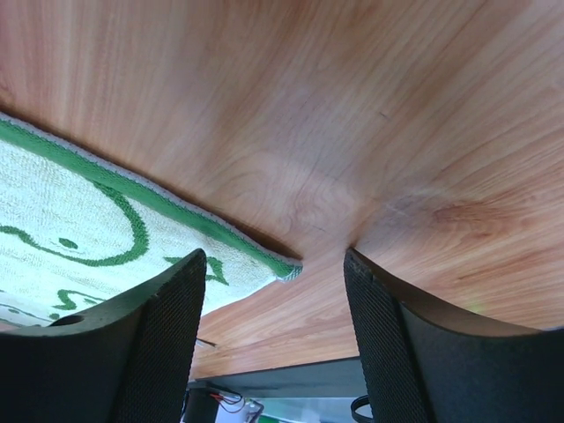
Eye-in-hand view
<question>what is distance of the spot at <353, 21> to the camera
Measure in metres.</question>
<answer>approx. 0.070 m</answer>
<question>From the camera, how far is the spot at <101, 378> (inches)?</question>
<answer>approx. 2.4 in</answer>
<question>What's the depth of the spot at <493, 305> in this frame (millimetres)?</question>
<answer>approx. 164 mm</answer>
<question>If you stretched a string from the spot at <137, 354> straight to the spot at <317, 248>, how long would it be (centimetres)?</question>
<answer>approx. 9.0 cm</answer>
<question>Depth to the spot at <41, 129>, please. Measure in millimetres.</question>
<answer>approx. 118 mm</answer>
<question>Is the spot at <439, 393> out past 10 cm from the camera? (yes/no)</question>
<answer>no</answer>
